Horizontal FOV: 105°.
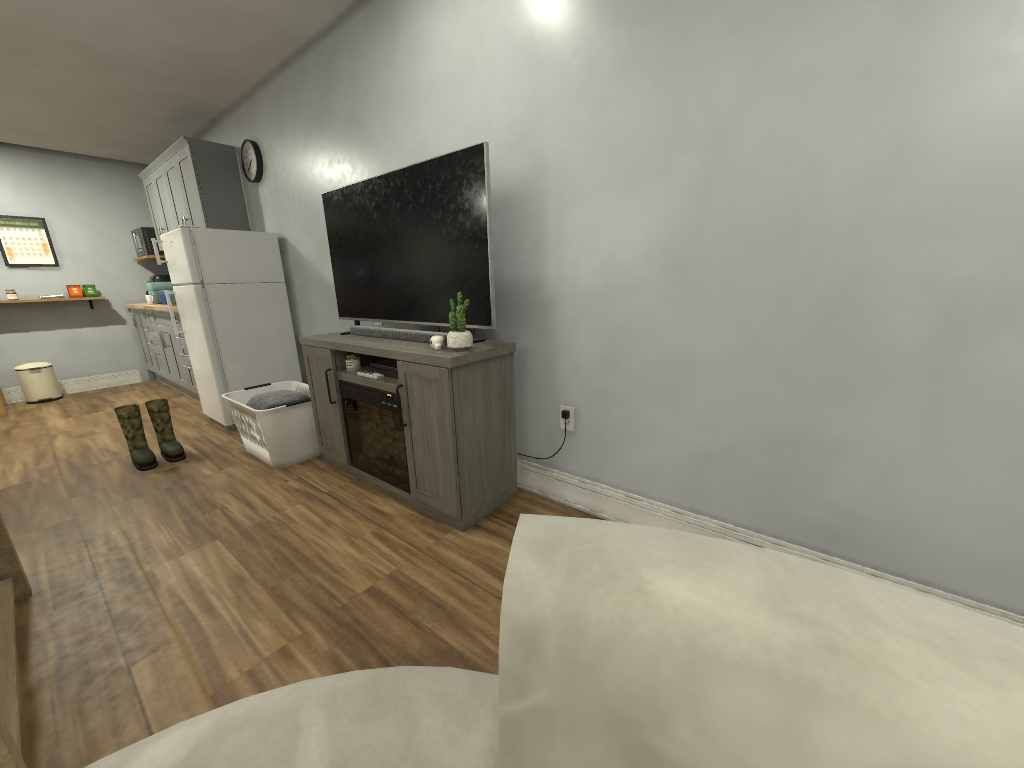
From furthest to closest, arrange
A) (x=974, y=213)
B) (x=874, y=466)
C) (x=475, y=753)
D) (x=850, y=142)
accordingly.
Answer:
(x=874, y=466) → (x=850, y=142) → (x=974, y=213) → (x=475, y=753)

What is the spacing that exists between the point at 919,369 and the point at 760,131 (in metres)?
0.790

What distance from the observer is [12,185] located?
148.47 inches

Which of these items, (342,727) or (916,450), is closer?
(342,727)

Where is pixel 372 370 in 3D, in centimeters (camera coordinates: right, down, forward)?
(-69.9, -6.8, 196.9)

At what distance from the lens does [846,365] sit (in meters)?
1.138

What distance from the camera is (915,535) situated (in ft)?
3.696

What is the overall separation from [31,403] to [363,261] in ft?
14.502

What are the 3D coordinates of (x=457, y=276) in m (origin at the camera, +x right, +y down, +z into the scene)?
(-0.234, -0.462, 1.689)

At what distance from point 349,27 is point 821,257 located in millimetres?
2536

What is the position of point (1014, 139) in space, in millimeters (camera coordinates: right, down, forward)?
(1117, -544, 874)

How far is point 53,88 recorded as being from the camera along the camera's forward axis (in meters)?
2.762

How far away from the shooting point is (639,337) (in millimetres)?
1498

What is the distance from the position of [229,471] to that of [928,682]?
9.363 ft

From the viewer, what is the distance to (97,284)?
169.12 inches

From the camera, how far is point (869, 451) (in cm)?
114.9

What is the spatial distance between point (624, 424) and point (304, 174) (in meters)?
2.697

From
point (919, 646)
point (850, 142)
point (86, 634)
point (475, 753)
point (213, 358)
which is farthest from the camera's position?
point (213, 358)

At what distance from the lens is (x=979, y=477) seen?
1022 millimetres

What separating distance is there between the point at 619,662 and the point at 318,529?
175.6 centimetres

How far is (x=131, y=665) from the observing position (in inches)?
44.75

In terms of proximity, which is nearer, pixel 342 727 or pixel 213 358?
pixel 342 727

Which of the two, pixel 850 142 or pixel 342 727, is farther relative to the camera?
pixel 850 142
